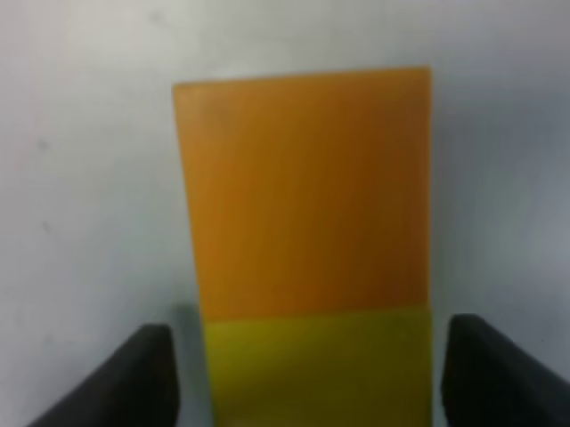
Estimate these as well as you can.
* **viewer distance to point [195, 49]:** 119 mm.
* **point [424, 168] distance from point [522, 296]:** 59 mm.
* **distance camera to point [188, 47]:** 118 mm.
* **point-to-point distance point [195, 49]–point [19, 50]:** 37 mm.
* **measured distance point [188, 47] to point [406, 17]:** 48 mm.
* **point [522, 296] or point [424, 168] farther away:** Point [522, 296].
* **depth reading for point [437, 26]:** 122 mm.
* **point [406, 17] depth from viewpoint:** 121 mm.
